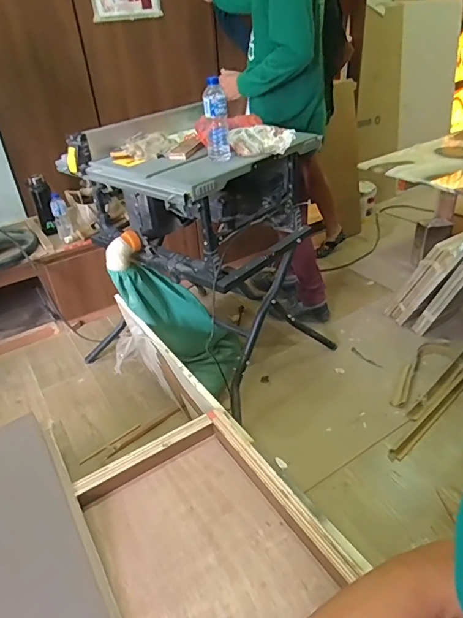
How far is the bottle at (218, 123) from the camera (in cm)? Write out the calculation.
Opposite edges: (213, 76), (221, 161)
Actual size ≈ 22.7 cm
Size in the image = √((221 - 213)² + (161 - 76)²) = 85 px
Focal length ≈ 440 px
Distance from the camera = focal length × actual size / size in the image = 440 × 22.7 / 85 = 117.5 cm
